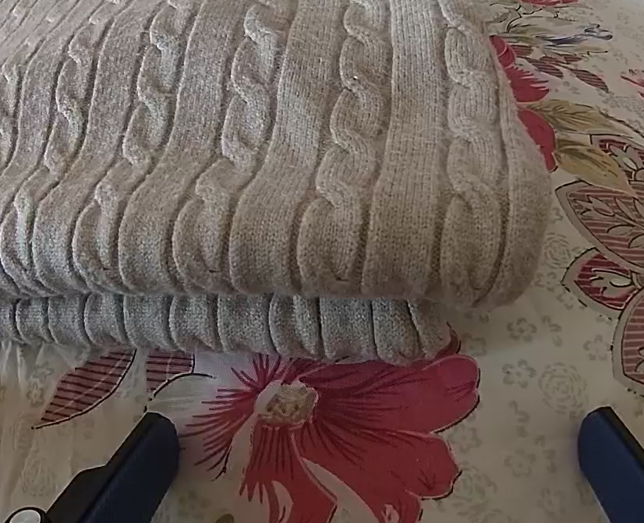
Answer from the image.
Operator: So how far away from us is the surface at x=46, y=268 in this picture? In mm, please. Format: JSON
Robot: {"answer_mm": 104}
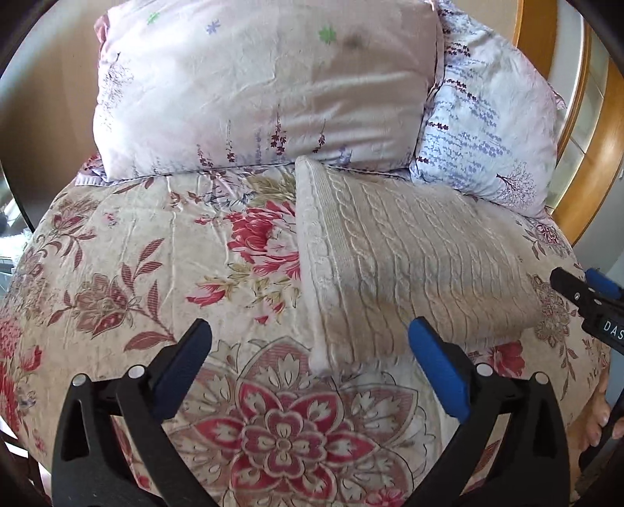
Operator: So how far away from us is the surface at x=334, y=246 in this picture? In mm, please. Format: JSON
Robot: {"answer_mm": 166}
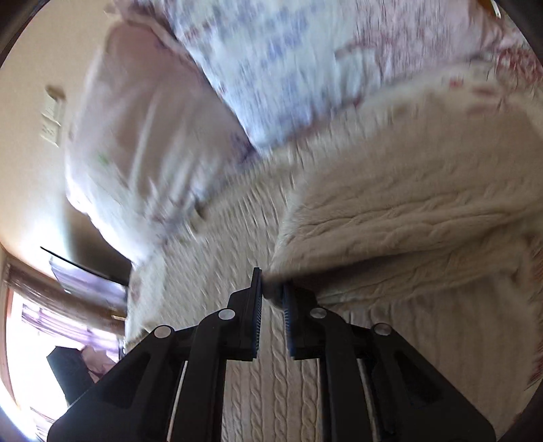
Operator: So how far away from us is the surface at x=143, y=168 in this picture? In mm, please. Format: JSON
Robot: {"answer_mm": 264}
